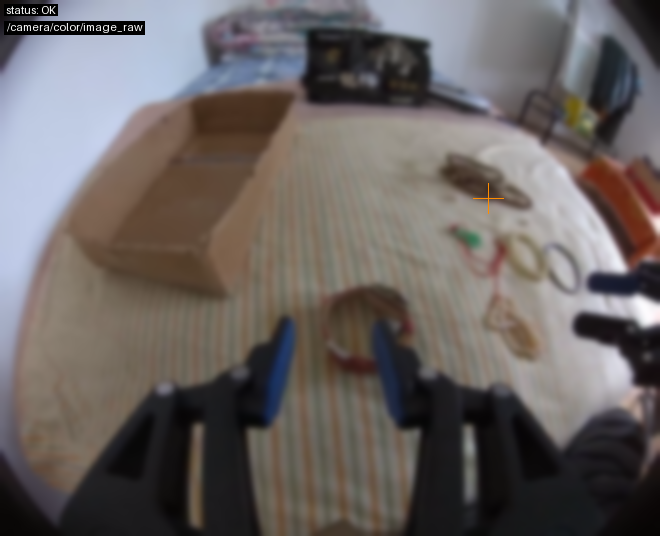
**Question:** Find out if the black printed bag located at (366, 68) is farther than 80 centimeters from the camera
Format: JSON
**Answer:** {"answer": false}

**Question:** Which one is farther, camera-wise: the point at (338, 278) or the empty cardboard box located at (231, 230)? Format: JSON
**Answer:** {"answer": "point at (338, 278)"}

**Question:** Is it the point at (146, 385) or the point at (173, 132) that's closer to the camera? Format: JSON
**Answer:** {"answer": "point at (146, 385)"}

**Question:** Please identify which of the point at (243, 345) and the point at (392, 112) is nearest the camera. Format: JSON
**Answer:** {"answer": "point at (243, 345)"}

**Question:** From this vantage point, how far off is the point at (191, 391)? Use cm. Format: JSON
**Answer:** {"answer_cm": 6.9}

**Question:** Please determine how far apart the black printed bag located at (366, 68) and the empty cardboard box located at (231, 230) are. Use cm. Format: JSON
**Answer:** {"answer_cm": 40.4}

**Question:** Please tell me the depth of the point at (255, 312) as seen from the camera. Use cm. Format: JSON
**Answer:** {"answer_cm": 17.1}

